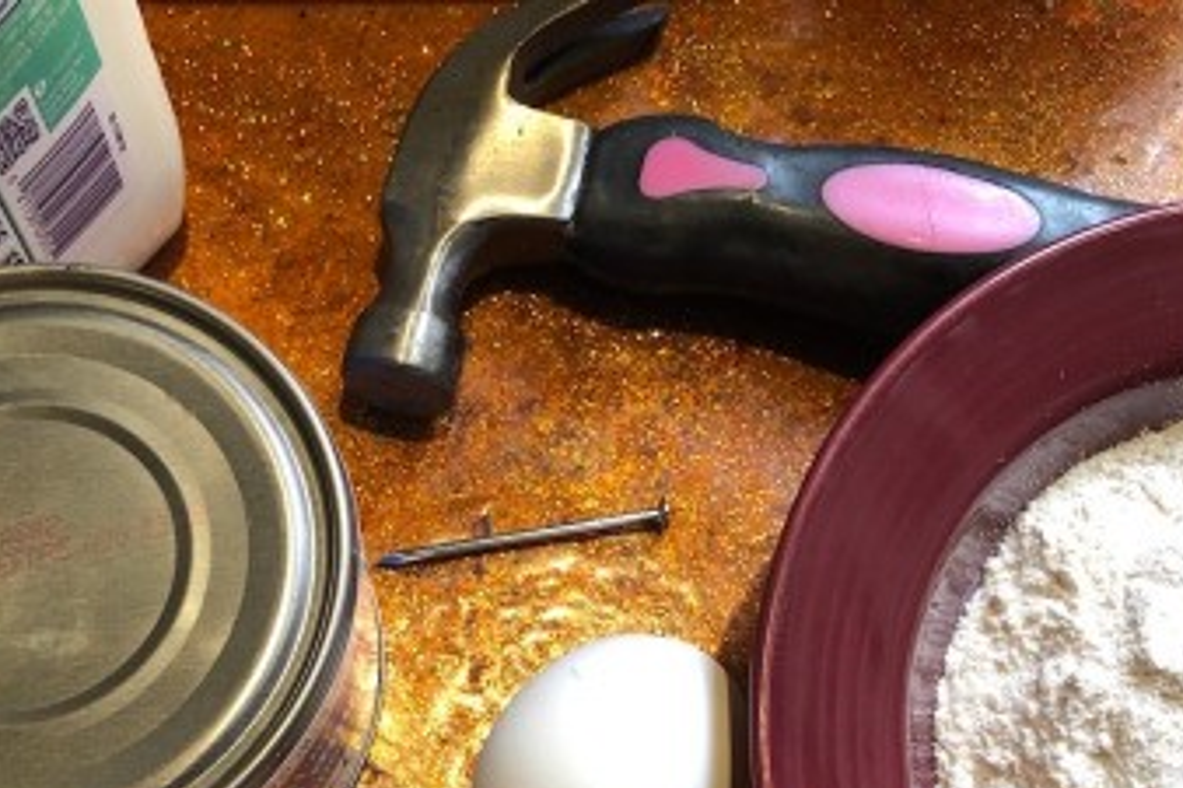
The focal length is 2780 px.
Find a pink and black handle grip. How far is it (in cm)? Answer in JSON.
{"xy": [806, 222], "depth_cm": 39.3}
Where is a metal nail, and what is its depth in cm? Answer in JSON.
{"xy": [533, 537], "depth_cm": 40.1}
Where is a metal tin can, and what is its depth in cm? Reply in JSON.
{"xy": [43, 604], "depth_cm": 34.3}
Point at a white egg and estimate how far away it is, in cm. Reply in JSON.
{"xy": [610, 786], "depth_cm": 36.0}
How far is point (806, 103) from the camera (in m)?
0.424
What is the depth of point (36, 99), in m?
0.358
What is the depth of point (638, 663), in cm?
36.9
